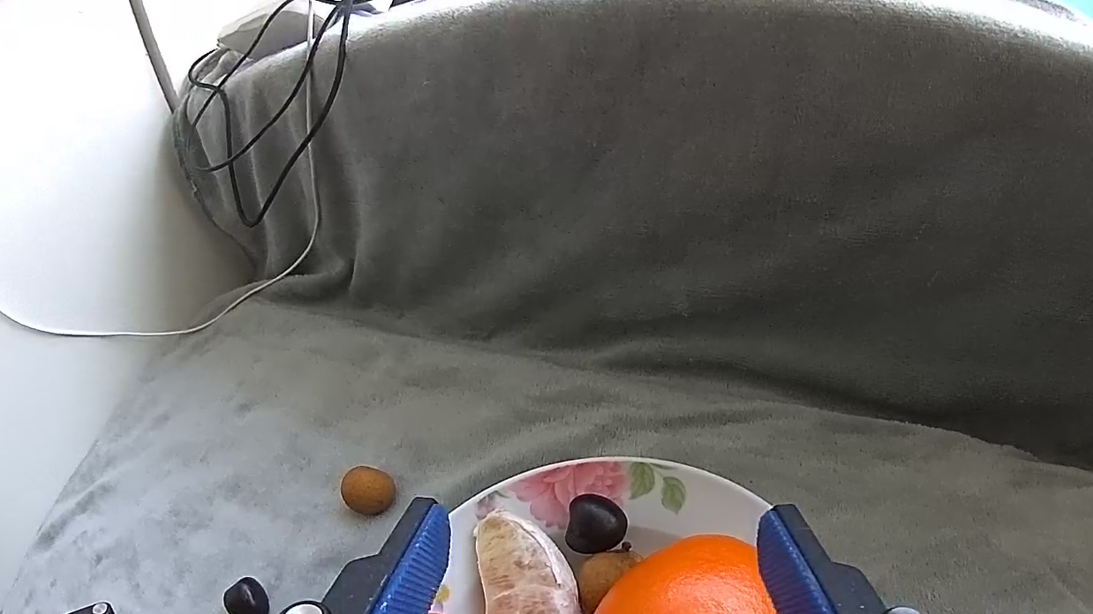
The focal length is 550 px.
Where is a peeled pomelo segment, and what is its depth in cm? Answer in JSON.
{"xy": [529, 583], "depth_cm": 19.0}
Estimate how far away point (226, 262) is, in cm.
44.6
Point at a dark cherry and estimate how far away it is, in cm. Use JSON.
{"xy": [597, 527], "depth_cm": 20.2}
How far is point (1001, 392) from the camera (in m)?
0.220
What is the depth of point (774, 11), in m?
0.161
